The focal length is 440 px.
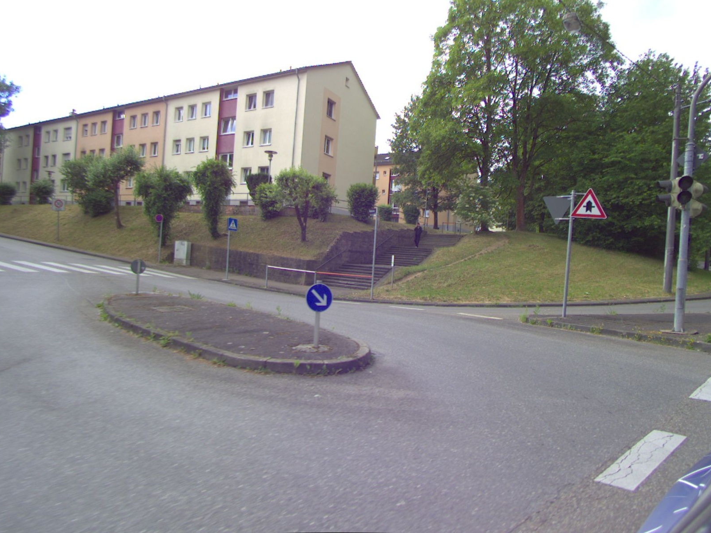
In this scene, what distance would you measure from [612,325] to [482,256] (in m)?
16.0

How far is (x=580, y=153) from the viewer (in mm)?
31923

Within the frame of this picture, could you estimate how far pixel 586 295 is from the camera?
64.8 feet

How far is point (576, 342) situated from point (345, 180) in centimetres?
2881

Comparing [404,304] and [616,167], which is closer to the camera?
[404,304]

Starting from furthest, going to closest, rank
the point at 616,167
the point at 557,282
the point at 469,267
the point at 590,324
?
1. the point at 616,167
2. the point at 469,267
3. the point at 557,282
4. the point at 590,324

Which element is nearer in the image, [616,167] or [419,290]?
[419,290]

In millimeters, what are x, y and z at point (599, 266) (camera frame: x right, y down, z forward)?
(13837, -18, 25401)

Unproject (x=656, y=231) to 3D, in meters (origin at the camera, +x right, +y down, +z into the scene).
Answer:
(19.77, -2.24, 29.51)

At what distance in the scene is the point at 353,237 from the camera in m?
25.5

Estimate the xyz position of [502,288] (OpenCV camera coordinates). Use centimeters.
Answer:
(666, 97, 2001)

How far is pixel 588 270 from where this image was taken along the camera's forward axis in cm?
2436

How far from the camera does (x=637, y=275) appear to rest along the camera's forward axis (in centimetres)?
2450

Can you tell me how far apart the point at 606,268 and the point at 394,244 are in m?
12.5

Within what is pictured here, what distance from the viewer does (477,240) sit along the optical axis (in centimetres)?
3089

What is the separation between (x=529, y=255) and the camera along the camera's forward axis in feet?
87.1

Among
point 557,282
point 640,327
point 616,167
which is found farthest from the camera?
point 616,167

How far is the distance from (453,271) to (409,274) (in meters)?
2.18

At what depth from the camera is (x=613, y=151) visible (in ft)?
99.4

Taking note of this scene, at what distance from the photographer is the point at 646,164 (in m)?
28.8

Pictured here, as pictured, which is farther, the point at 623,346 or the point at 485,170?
the point at 485,170

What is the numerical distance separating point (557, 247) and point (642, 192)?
5.89 metres

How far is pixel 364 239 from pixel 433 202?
1178 inches
